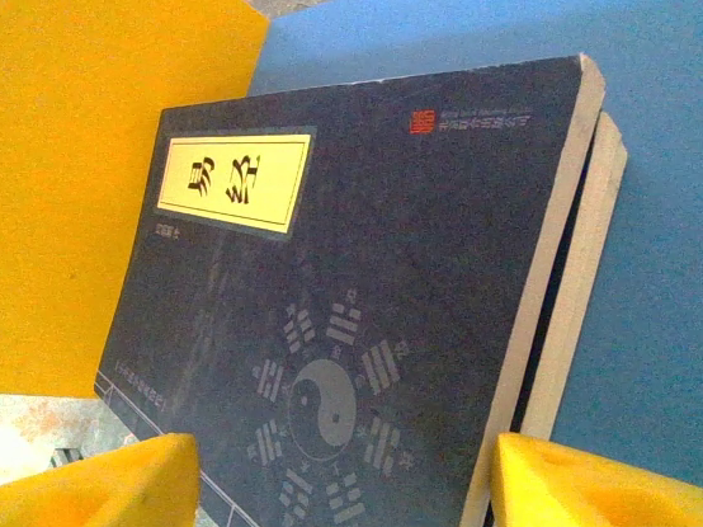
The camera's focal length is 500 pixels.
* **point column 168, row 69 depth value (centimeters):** 22.0
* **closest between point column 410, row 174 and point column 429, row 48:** point column 410, row 174
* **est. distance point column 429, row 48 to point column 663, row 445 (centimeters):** 13.6
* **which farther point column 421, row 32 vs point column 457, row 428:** point column 421, row 32
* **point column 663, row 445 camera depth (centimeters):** 9.7
